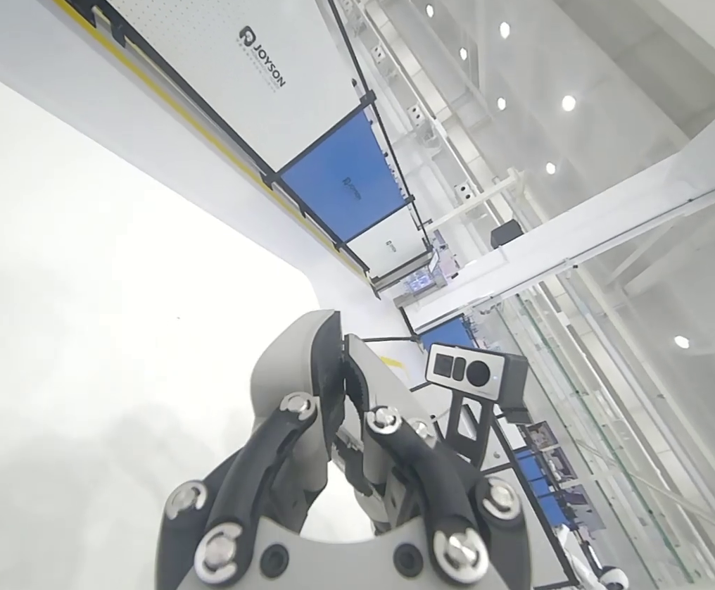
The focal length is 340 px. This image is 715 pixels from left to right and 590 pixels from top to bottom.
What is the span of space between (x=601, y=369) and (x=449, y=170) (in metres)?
3.34

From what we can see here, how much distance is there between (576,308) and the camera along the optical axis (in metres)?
4.33

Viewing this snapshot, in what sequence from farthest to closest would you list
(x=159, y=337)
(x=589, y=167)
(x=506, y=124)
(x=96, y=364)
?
1. (x=506, y=124)
2. (x=589, y=167)
3. (x=159, y=337)
4. (x=96, y=364)

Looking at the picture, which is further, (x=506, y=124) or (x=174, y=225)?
(x=506, y=124)

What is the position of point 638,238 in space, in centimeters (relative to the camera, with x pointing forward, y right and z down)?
(346.4, 285.8, -57.2)

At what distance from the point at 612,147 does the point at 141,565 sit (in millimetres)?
4370

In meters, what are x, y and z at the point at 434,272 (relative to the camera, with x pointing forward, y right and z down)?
(3.606, 0.832, -0.236)

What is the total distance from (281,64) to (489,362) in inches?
78.77

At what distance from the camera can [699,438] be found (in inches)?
137.81

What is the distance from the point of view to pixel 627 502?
3836 millimetres

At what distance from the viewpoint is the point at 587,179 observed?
3.75 metres

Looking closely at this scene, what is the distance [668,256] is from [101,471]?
4.54m

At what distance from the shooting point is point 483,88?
15.216 ft

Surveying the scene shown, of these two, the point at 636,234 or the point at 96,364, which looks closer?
the point at 96,364

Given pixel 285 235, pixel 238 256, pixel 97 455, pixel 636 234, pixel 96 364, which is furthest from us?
pixel 636 234

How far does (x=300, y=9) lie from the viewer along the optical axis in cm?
158.4

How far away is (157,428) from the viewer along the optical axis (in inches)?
10.35

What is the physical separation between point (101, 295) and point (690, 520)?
591.0cm

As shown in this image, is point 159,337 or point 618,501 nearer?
point 159,337

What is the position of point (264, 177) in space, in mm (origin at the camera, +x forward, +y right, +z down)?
(2265, -640, -794)

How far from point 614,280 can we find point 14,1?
529.8cm

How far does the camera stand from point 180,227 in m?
0.43

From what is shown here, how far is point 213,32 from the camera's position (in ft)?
5.10
